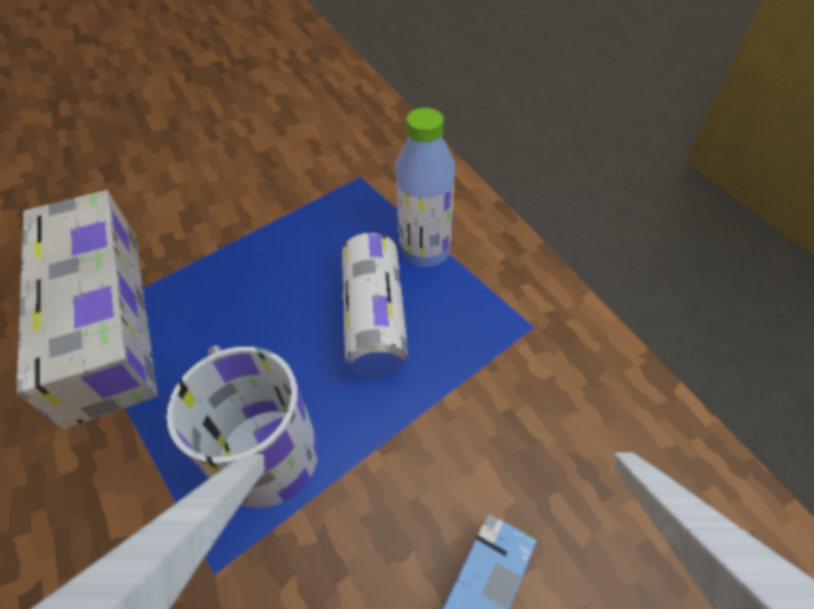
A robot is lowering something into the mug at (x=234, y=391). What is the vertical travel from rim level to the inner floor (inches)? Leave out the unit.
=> 3.7
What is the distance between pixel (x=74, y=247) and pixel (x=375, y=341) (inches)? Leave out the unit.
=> 11.3
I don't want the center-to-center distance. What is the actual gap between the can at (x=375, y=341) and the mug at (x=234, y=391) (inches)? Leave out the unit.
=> 2.0
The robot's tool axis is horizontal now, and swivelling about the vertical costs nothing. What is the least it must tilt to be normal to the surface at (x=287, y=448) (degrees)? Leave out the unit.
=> 1
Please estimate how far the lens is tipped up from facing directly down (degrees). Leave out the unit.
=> 37
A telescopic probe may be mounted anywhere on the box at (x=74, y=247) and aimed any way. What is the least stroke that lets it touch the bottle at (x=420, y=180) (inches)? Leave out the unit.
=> 10.0
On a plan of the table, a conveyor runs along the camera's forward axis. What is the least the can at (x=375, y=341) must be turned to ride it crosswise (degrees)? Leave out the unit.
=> 85
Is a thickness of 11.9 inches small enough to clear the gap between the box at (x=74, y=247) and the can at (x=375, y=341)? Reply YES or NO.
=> NO
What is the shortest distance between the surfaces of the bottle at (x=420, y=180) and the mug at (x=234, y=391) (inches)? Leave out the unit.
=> 7.5
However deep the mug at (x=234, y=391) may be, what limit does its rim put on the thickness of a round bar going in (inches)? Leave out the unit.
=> 3.0
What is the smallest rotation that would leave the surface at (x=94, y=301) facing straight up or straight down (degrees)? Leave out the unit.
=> 0
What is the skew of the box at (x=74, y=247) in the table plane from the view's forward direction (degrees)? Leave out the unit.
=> 20
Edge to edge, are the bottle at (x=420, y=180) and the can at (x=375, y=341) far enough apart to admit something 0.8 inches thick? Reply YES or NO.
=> NO
